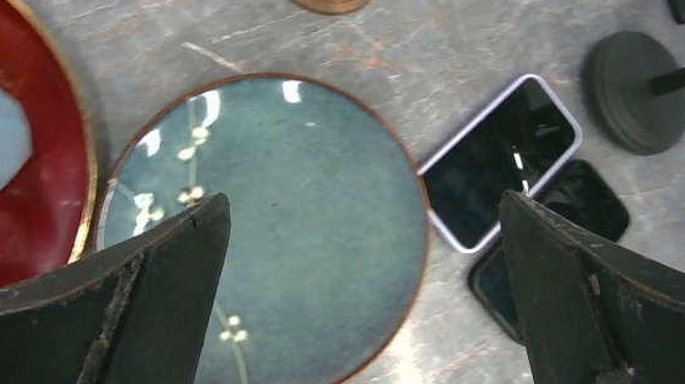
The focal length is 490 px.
1. How far are you from the red tray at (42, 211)? Measure from the fingertips. A rough figure will do.
Around 25 centimeters to the red tray.
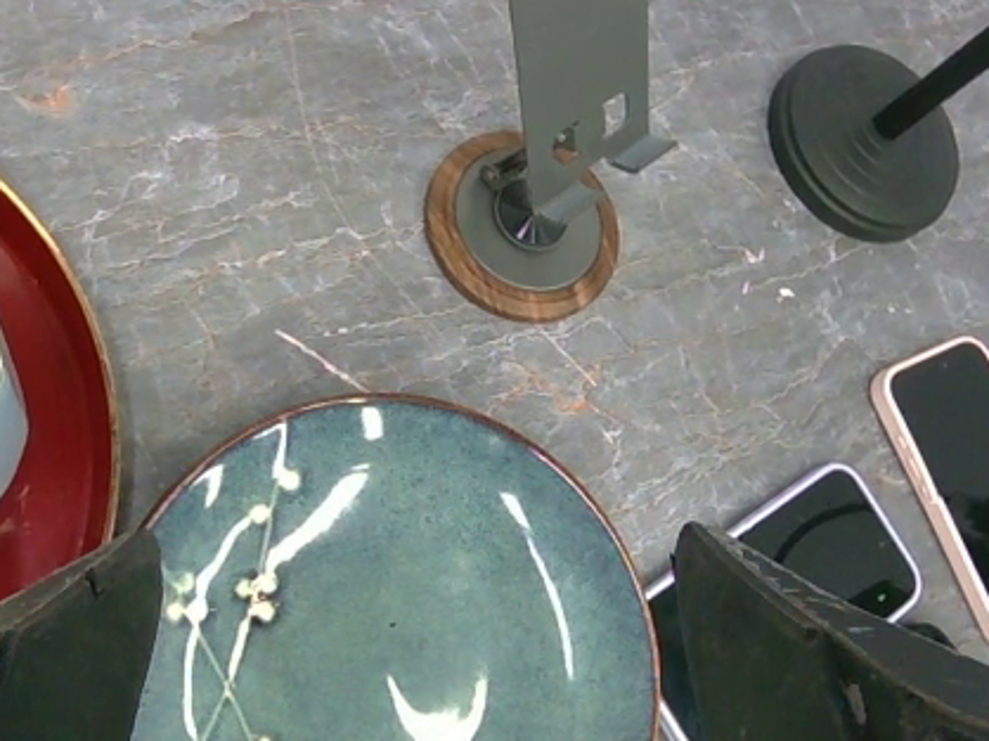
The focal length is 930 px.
2. How far are you from the blue plate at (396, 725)? Measure from the fingertips. A rough figure will do.
Around 22 centimeters to the blue plate.
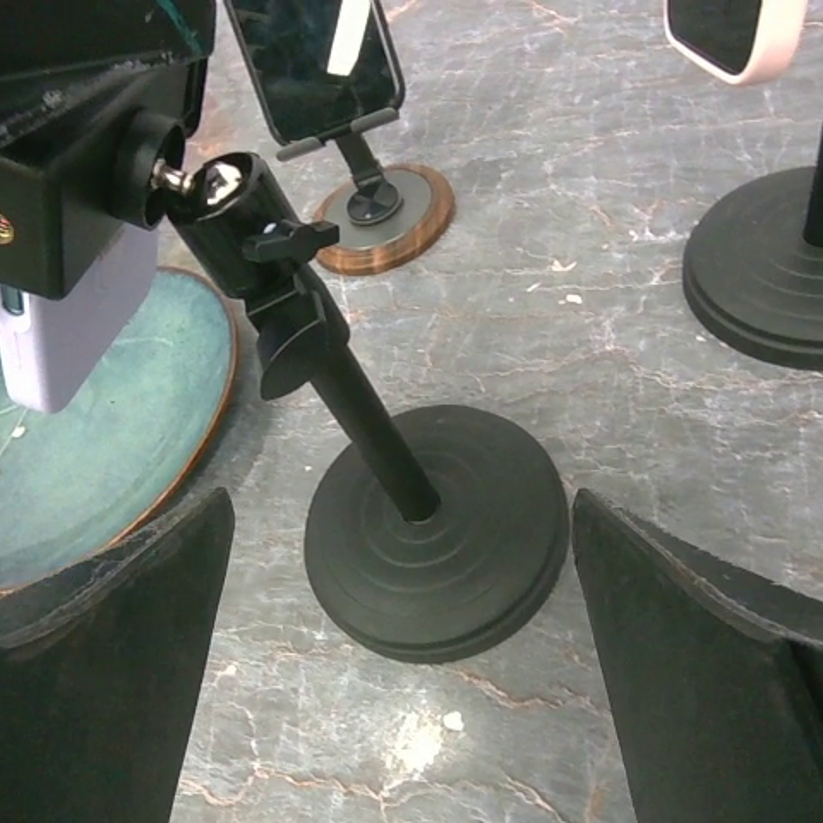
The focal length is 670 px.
3. How far are you from the black round-based phone stand at (444, 587)? Measure from the fingertips. A rough figure will do.
Around 12 centimeters to the black round-based phone stand at (444, 587).
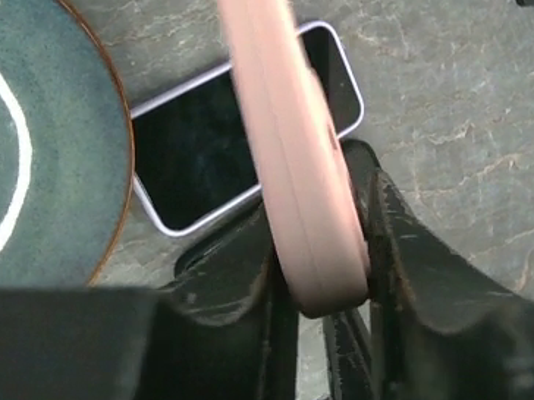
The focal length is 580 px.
4. How far are you from the blue plate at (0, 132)? Measure from the fingertips. A rough figure will do.
Around 20 centimeters to the blue plate.
